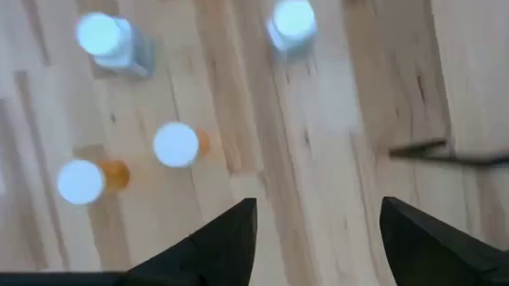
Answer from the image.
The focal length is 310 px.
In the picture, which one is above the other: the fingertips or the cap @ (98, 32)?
the cap @ (98, 32)
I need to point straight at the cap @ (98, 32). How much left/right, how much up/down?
left: 7 inches / up: 3 inches
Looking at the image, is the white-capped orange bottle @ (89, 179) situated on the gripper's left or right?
left
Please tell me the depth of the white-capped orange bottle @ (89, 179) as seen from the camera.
~12 inches
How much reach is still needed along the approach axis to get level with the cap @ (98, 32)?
~8 inches
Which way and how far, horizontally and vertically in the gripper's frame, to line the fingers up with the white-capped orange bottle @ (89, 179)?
left: 8 inches / down: 3 inches
